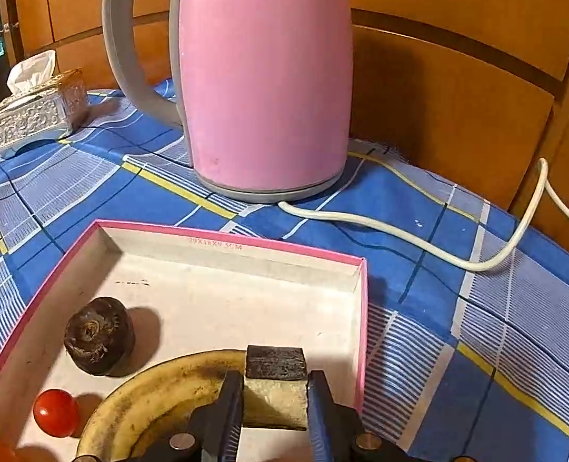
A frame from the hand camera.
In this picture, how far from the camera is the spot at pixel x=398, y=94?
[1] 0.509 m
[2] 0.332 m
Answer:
[2] 0.332 m
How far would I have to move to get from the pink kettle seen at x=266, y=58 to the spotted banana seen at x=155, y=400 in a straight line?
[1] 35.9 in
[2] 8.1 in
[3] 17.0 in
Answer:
[2] 8.1 in
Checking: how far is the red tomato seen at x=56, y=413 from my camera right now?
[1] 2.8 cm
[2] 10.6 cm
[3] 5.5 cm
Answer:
[2] 10.6 cm
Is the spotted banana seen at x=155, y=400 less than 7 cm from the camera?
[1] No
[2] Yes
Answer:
[1] No
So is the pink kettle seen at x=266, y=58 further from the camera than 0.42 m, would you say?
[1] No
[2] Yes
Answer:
[1] No
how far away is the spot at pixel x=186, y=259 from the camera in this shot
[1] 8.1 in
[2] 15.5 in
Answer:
[1] 8.1 in
